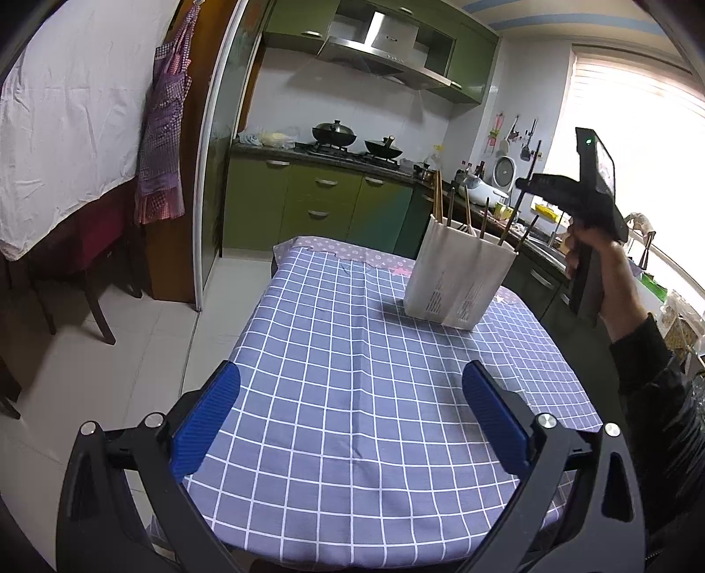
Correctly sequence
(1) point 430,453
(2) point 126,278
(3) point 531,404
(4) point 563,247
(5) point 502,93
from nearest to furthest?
(1) point 430,453 < (3) point 531,404 < (4) point 563,247 < (2) point 126,278 < (5) point 502,93

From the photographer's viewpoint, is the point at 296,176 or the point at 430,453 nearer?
the point at 430,453

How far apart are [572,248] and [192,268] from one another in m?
1.449

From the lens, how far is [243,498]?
0.153m

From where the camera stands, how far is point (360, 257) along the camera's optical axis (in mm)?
583

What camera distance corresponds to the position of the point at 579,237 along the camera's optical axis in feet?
0.739

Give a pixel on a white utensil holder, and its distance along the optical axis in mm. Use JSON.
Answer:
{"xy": [458, 282], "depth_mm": 391}

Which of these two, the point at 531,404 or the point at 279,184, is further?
the point at 279,184

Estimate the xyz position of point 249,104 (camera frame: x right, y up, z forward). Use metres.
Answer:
(-0.774, 1.423, 1.634)

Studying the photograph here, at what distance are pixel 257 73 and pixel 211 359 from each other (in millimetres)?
2005

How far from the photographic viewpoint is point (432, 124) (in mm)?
2101

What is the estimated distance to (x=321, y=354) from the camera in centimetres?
31.9

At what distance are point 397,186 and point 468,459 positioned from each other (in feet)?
6.008

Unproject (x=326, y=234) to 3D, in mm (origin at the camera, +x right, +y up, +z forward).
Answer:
(-166, 385, 1905)

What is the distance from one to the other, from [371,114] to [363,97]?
16.7 cm

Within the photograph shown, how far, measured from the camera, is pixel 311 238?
0.613 metres

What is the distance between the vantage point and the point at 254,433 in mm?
208

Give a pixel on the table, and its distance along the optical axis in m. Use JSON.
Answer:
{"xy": [353, 353], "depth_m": 0.332}

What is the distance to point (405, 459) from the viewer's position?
21.9 cm
